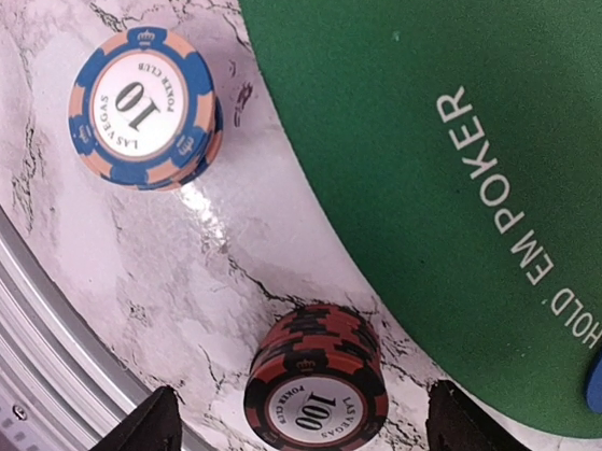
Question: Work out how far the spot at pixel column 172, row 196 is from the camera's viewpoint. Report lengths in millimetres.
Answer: 110

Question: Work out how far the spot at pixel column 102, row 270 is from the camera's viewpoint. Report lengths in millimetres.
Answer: 118

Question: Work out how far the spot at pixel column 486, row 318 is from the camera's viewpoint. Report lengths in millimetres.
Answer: 113

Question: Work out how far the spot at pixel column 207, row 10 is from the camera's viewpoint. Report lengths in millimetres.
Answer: 96

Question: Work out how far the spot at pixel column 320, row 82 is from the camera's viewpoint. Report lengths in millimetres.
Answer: 98

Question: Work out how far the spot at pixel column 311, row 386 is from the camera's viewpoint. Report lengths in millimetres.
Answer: 90

